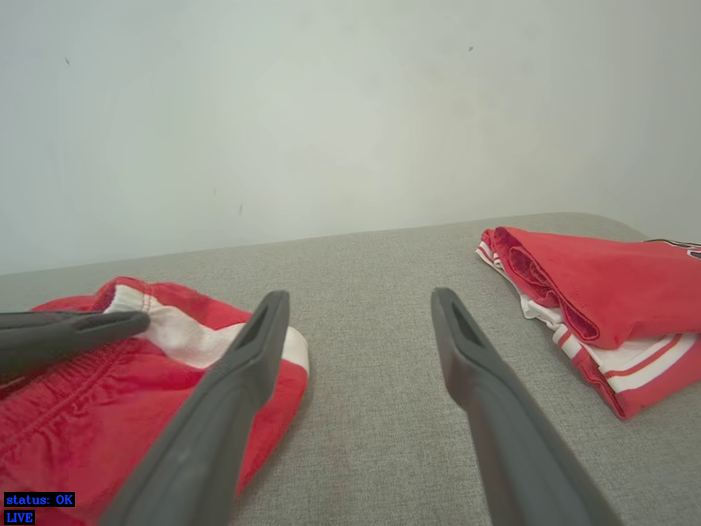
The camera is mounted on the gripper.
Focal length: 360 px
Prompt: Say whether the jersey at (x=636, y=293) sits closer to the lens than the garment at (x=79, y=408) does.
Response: No.

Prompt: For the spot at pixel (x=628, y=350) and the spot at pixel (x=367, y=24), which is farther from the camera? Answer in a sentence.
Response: The spot at pixel (x=367, y=24) is the farther one.

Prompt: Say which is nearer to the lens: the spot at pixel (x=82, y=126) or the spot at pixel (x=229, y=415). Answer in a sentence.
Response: The spot at pixel (x=229, y=415) is nearer.

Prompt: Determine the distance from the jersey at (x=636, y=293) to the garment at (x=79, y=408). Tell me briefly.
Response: ~30.8 centimeters

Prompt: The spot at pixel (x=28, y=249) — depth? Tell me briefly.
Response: Looks like 61.0 centimeters.

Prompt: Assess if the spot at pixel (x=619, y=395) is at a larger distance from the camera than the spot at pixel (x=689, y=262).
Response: No.

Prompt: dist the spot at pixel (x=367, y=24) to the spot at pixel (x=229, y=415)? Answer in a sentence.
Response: My estimate is 50.7 centimeters.

